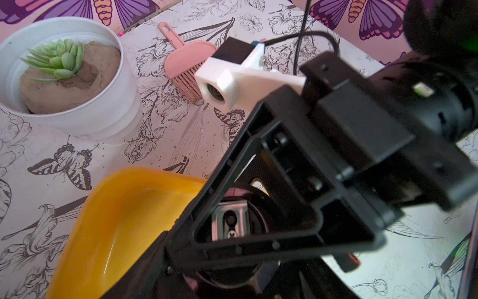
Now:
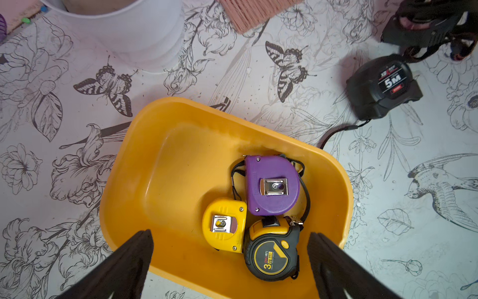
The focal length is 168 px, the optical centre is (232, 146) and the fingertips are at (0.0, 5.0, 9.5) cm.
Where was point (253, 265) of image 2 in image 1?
out of view
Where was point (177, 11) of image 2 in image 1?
[133, 94]
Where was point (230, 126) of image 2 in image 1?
[188, 185]
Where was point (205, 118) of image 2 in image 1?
[164, 182]
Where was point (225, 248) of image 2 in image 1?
out of view
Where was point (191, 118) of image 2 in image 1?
[150, 183]
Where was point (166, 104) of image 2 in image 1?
[123, 175]
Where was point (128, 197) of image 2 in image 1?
[82, 282]
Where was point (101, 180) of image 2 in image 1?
[51, 267]
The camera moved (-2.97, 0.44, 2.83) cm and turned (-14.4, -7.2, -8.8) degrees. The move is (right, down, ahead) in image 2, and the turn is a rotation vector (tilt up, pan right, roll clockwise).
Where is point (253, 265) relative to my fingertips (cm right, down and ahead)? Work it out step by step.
Same point in image 1: out of view, so can't triangulate
Estimated depth ≈ 18.7 cm
Right of the camera ≈ 2.4 cm
Down from the camera ≈ 12.4 cm
From the fingertips = (right, down, depth) - fingertips = (2.4, 12.4, 18.7) - (0.0, 5.0, 9.5) = (2.4, 7.4, 9.2) cm
Is that point where the fingertips would close? no
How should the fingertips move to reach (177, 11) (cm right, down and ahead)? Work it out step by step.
Same point in image 1: (133, 94)
Lens distortion: small, but non-square pixels can throw off triangulation
Estimated depth ≈ 17.2 cm
Right of the camera ≈ -5.7 cm
Down from the camera ≈ -13.0 cm
From the fingertips = (right, down, depth) - fingertips = (-5.7, -13.0, 17.2) - (0.0, 5.0, 9.5) = (-5.7, -18.0, 7.7) cm
Is that point where the fingertips would close? no
